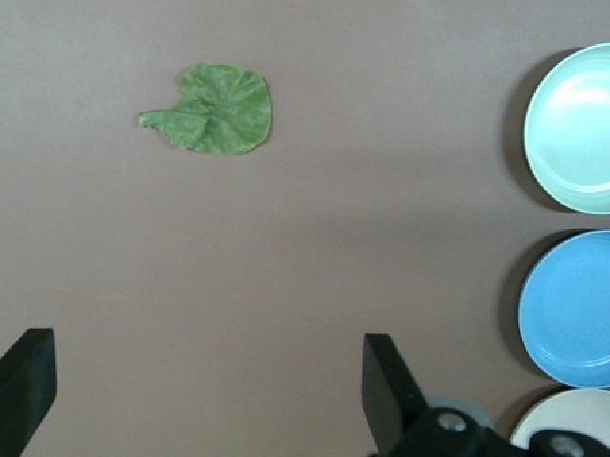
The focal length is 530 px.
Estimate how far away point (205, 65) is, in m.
0.596
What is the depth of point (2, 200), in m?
0.603
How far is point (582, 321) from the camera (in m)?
0.628
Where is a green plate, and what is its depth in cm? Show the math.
Location: (597, 124)
Endpoints: (597, 45), (597, 213)
Apparent size = 213 − 45 = 168 px
Actual size ≈ 19.6 cm
Depth = focal length × actual size ÷ apparent size = 530 × 19.6 ÷ 168 = 61.8 cm
